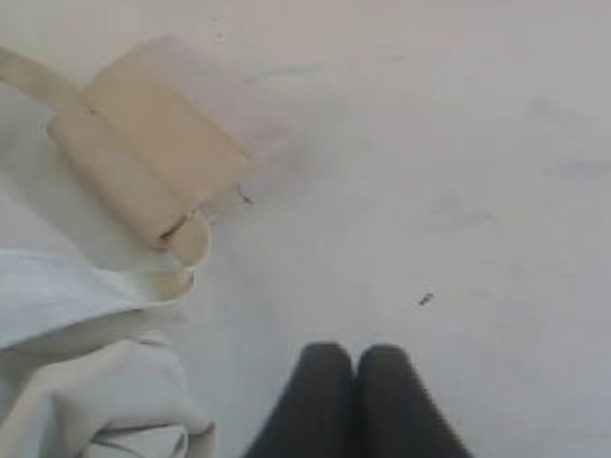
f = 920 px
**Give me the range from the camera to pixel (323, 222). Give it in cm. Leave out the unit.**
39.4

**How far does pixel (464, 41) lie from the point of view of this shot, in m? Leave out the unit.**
0.500

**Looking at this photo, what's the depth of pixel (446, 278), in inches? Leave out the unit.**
14.2

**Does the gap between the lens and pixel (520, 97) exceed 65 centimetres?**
no

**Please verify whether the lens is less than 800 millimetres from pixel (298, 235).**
yes

